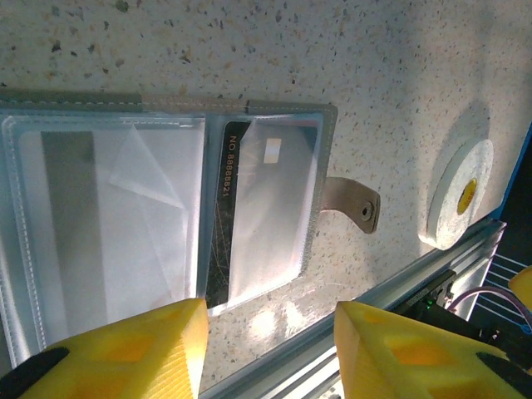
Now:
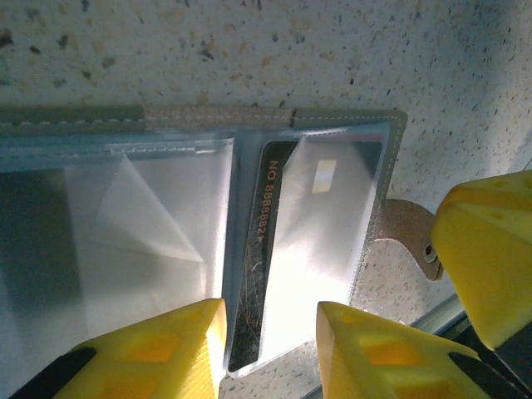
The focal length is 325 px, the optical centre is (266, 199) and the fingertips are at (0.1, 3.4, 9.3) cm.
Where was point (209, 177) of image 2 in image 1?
[189, 145]
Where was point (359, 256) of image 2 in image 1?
[308, 222]
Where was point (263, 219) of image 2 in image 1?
[227, 180]
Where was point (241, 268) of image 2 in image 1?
[212, 219]
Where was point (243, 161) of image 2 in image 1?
[211, 135]
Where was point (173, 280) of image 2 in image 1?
[164, 221]
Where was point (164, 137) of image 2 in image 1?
[156, 115]
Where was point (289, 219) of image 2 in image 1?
[247, 182]
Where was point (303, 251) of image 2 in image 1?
[260, 210]
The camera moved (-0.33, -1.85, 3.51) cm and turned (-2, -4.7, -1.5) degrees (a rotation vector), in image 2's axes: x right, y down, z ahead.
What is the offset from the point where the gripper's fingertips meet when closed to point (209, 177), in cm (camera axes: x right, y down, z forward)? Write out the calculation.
In image 1: (189, 145)
Lens distortion: small
Without the rotation = (189, 145) rotated by (2, 4.7, 1.5) degrees = (218, 133)
Shift in y = 133 - 177 = -44 px
Pixels from centre = 133 - 199 = -66 px
Depth = (focal length * move down - pixels from centre * move ahead) / shift = (325 * (-1.85) - (-66) * 3.51) / (-44) = (-601.25 - (-231.66)) / (-44) = -369.59 / (-44) = 8.4 cm
Right of the camera = (x - centre x) * depth / focal length = (209 - 266) * 8.4 / 325 = -1.5 cm
Down from the camera = (y - centre y) * depth / focal length = (177 - 199) * 8.4 / 325 = -0.6 cm
Offset = (right, down, depth) - fingertips = (-1.5, -0.6, 8.4) - (0.1, 3.4, 9.3) = (-1.6, -4.0, -0.9) cm
Between the fingers? no
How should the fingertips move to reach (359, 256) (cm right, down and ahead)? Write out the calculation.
In image 1: (308, 222)
Lens distortion: small
Without the rotation = (308, 222) rotated by (2, 4.7, 1.5) degrees = (335, 212)
Shift in y = 212 - 256 = -44 px
Pixels from centre = 212 - 199 = 13 px
Depth = (focal length * move down - pixels from centre * move ahead) / shift = (325 * (-1.85) - 13 * 3.51) / (-44) = (-601.25 - 45.63) / (-44) = -646.88 / (-44) = 14.7 cm
Right of the camera = (x - centre x) * depth / focal length = (359 - 266) * 14.7 / 325 = 4.2 cm
Down from the camera = (y - centre y) * depth / focal length = (256 - 199) * 14.7 / 325 = 2.6 cm
Offset = (right, down, depth) - fingertips = (4.2, 2.6, 14.7) - (0.1, 3.4, 9.3) = (4.1, -0.8, 5.4) cm
Between the fingers? no
